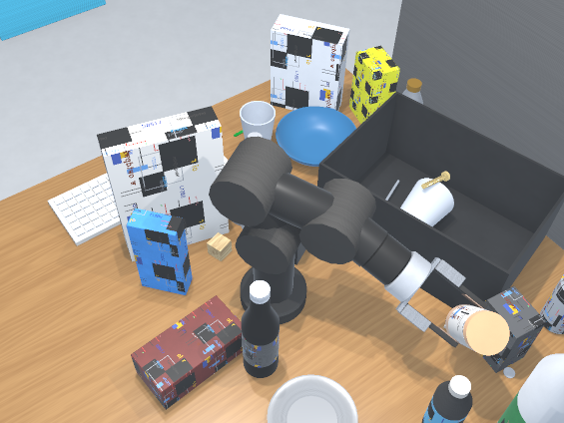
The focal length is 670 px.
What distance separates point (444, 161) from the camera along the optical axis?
136.7 centimetres

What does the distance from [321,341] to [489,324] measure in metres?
0.318

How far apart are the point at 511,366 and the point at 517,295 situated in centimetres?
14.1

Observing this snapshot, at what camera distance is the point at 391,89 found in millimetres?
1440

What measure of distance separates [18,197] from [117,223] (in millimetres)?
225

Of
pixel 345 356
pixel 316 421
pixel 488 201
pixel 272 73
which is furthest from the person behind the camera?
pixel 272 73

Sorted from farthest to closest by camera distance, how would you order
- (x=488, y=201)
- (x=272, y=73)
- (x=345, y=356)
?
(x=272, y=73)
(x=488, y=201)
(x=345, y=356)

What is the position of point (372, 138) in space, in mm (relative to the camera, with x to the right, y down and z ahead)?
(185, -149, 1355)

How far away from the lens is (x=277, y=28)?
140.0 centimetres

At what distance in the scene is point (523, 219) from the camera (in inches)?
52.20

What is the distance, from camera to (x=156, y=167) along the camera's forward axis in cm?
111.0

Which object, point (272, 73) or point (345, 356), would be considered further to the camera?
point (272, 73)

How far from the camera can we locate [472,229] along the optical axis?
1333 mm

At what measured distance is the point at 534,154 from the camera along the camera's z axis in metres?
1.604

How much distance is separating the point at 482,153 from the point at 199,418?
2.356ft

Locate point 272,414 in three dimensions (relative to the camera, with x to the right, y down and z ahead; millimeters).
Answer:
(-16, 326, 1072)

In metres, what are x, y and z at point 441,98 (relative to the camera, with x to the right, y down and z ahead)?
(0.430, -0.305, 1.792)

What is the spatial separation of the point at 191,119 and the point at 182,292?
325 mm

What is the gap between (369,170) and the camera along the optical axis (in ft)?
4.694

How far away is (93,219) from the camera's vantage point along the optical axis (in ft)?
4.314

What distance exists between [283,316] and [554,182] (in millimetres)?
552

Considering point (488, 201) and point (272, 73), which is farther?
point (272, 73)
